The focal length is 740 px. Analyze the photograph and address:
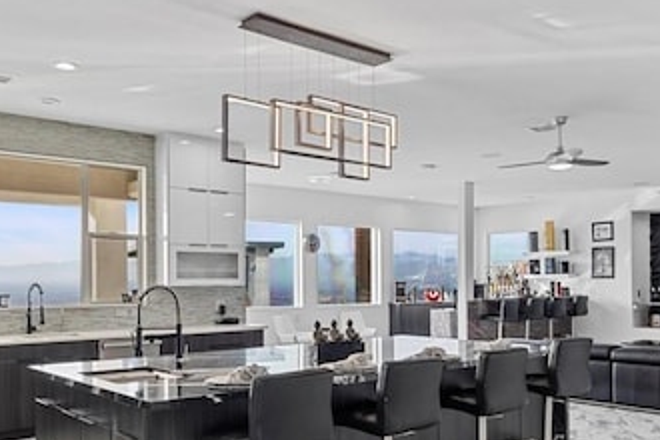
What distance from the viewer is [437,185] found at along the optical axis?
11.6 metres

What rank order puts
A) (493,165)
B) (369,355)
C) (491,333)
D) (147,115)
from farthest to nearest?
(491,333)
(493,165)
(147,115)
(369,355)

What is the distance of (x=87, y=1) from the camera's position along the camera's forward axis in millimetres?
4194

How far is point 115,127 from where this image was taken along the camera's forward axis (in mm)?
7557

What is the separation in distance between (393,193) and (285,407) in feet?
32.8

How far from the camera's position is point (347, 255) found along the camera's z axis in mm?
13458

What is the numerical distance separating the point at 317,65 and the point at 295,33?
96 centimetres

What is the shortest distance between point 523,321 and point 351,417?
30.5 ft

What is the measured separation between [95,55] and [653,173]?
8.04 metres

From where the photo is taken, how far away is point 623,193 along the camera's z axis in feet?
42.9

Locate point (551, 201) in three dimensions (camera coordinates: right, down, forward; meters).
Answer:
(4.36, -0.37, 14.24)

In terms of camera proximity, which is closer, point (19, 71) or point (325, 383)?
point (325, 383)

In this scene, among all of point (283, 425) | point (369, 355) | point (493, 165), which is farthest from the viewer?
point (493, 165)

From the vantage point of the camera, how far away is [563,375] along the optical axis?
4.50m

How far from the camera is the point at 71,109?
6.84 m

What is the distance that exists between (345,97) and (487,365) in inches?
121

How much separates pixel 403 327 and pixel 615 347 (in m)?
6.34

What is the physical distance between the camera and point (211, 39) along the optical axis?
4783mm

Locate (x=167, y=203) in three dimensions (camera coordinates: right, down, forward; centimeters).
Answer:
(-162, -15, 764)

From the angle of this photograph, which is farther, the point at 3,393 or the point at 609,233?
the point at 609,233

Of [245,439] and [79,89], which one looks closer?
[245,439]

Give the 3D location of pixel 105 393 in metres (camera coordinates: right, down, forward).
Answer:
(-1.02, 0.80, 3.41)

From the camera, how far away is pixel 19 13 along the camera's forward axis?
14.5 feet
